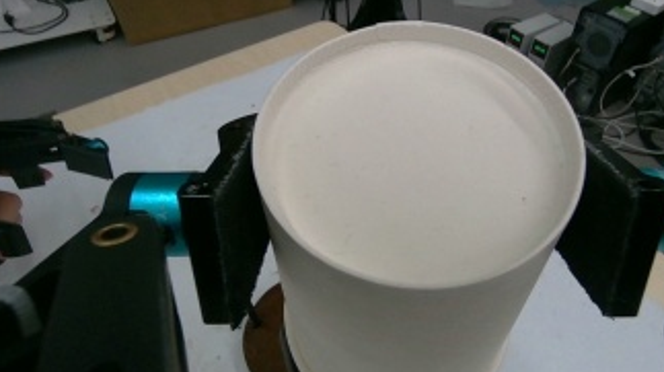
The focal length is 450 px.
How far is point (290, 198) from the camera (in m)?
0.080
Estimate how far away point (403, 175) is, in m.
0.083
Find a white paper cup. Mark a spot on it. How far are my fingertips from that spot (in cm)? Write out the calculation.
Where the fingertips would meet: at (404, 194), depth ≈ 11.2 cm
White paper cup: at (420, 149), depth ≈ 8.7 cm
Forward = object depth - fingertip depth = 8.7 - 11.2 = -2.5 cm
Right of the fingertips ≈ 0.1 cm
Down from the fingertips ≈ -1.0 cm
Total distance = √(forward² + right² + down²) = √((-2.5)² + 0.1² + (-1.0)²) = 2.7 cm
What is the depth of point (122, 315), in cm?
5.3
